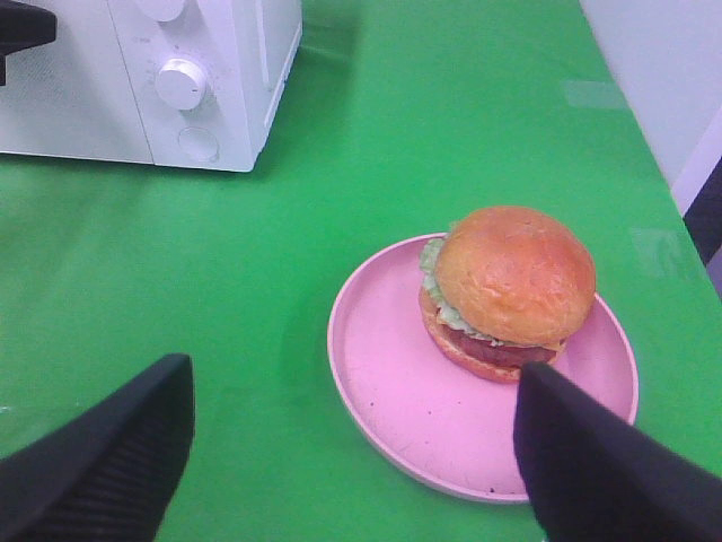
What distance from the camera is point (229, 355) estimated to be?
0.41 meters

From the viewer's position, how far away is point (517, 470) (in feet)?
1.18

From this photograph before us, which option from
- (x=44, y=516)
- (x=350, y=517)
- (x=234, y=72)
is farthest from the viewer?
(x=234, y=72)

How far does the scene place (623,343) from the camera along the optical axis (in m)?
0.40

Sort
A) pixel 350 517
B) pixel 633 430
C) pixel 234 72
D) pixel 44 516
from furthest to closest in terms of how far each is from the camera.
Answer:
pixel 234 72 → pixel 350 517 → pixel 633 430 → pixel 44 516

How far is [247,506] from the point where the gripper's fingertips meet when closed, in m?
0.26

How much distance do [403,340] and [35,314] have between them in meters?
0.28

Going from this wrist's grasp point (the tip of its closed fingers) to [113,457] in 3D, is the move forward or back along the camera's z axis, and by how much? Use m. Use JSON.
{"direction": "back", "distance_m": 0.042}

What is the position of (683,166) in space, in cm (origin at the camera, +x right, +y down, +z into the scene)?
(31.9, -8.2, 56.6)

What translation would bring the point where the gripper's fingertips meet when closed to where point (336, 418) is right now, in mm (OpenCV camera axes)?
(-17, 83, 261)

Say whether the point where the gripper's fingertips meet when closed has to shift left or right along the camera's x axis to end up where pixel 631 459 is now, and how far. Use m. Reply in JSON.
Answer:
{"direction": "right", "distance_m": 0.038}

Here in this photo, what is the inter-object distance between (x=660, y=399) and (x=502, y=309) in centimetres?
15.5

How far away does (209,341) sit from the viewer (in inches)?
16.46

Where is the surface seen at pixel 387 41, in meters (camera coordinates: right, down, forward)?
(0.034, -0.266, 0.726)

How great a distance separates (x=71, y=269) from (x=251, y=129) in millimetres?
186

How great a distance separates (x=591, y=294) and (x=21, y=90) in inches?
18.41

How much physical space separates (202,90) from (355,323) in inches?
8.63

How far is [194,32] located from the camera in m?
0.42

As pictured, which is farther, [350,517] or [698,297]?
[698,297]

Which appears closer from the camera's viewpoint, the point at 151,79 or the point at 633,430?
the point at 633,430

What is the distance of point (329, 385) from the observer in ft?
1.30

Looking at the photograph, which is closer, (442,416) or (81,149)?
(442,416)

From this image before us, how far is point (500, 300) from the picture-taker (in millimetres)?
339

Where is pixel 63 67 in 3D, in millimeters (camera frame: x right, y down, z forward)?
(-237, -145, 454)

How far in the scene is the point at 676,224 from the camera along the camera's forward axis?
0.52 m

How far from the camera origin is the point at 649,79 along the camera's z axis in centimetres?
61.9

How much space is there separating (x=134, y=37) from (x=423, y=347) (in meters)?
0.32
